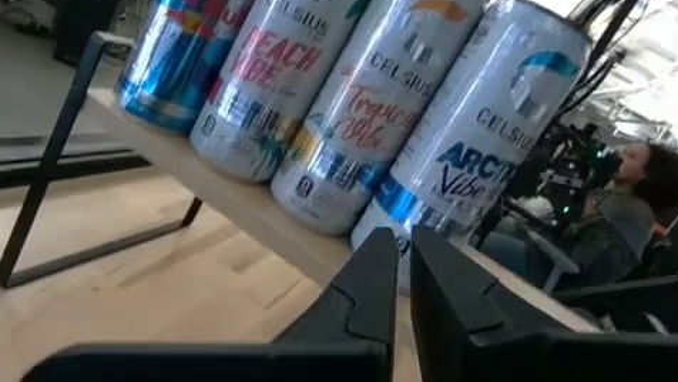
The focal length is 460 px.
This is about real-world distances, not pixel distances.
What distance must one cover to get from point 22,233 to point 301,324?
11.92 inches

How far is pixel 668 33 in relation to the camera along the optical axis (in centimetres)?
443.7

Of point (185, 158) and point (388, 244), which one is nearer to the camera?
point (388, 244)

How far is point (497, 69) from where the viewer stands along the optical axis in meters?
0.208

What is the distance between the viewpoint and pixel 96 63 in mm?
260

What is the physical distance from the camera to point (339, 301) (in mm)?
70

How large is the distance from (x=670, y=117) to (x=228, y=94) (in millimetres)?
5726

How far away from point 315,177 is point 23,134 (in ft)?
7.954

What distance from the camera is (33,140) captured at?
2.170 metres

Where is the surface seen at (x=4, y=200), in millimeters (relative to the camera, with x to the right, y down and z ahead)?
(-270, 7, 380)

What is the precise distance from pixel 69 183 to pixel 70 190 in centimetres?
1.2

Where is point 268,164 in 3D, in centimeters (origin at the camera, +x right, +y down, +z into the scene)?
(-3.9, -1.5, 25.6)

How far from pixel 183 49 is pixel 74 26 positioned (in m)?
3.632

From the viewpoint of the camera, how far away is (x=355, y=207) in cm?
24.9

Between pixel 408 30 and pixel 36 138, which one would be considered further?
pixel 36 138

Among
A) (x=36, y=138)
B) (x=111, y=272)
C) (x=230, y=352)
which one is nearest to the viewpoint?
(x=230, y=352)

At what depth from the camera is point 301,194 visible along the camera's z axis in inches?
9.51

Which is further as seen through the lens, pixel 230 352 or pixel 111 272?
pixel 111 272

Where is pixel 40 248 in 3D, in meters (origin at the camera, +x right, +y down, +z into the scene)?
(-0.224, 0.043, 0.355)

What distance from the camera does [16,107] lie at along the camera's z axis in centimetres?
235.0

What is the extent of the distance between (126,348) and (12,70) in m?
3.332

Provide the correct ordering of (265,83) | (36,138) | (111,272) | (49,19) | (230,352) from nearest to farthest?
1. (230,352)
2. (265,83)
3. (111,272)
4. (36,138)
5. (49,19)

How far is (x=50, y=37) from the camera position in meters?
3.456
